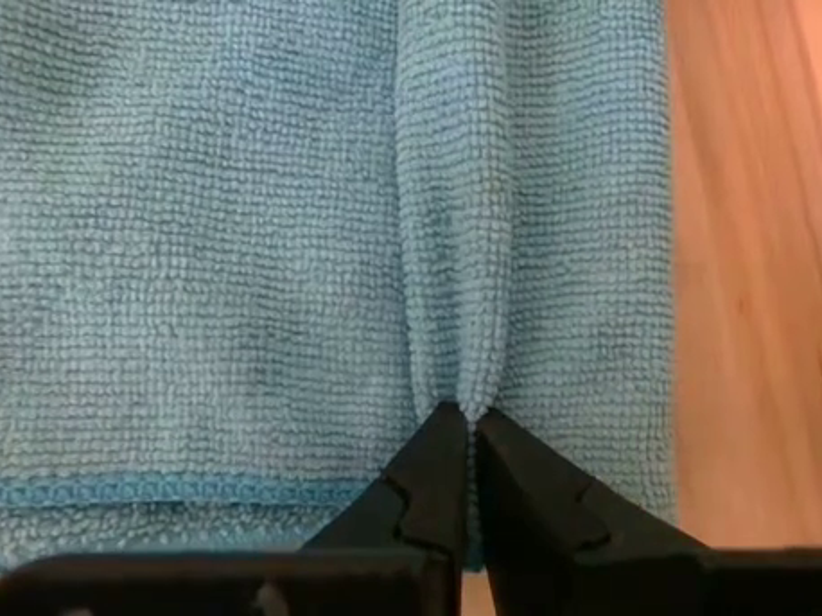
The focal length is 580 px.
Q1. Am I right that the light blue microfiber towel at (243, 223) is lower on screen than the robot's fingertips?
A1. No.

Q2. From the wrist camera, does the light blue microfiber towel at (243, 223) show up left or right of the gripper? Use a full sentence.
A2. The lateral correction needed for the light blue microfiber towel at (243, 223) is to the left.

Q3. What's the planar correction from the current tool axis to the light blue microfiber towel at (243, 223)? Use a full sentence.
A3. The alignment correction needed for the light blue microfiber towel at (243, 223) in the end effector's frame is 4.2 centimeters left and 3.7 centimeters up.

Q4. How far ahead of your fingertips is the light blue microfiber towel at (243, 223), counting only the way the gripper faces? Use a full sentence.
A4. The light blue microfiber towel at (243, 223) lies ahead of the gripper tips, along the gripper axis, by 1.2 centimeters.

